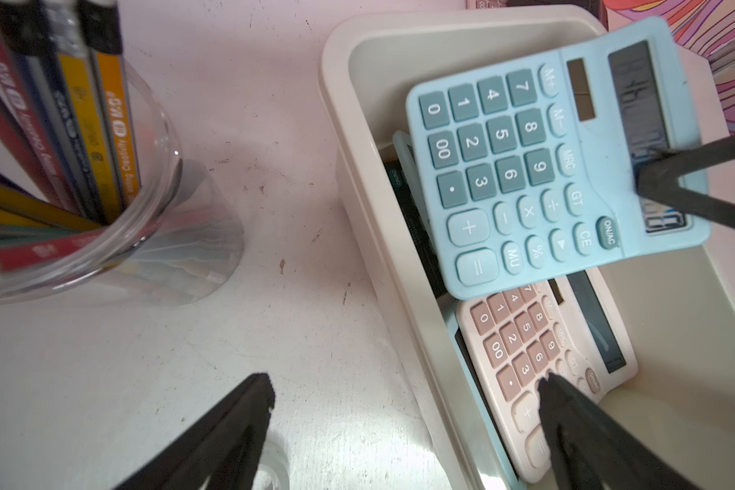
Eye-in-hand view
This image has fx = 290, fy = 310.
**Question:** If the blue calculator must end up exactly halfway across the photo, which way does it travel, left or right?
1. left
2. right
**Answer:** 1

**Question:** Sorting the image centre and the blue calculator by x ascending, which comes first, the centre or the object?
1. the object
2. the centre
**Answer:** 2

